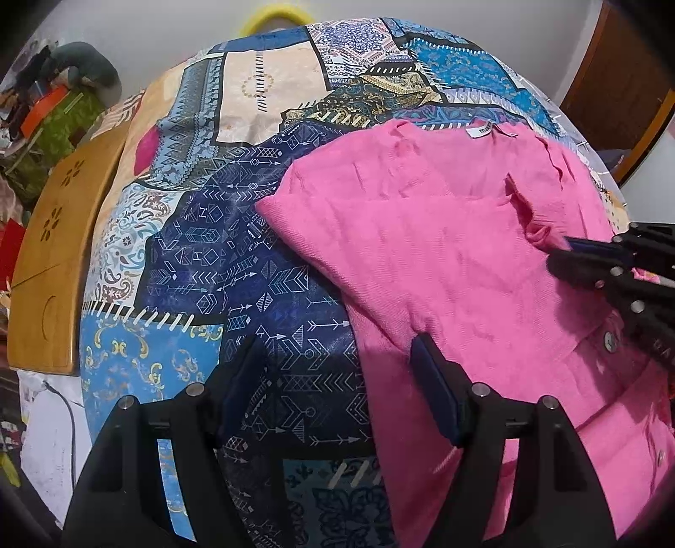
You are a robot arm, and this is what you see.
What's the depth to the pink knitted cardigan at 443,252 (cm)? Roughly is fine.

13 cm

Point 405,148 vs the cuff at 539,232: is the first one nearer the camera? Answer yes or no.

no

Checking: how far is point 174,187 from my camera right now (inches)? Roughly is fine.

9 in

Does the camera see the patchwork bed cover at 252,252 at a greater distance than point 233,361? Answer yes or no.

yes

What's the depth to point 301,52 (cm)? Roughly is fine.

34 cm

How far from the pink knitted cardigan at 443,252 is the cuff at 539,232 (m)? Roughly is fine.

0.07 m

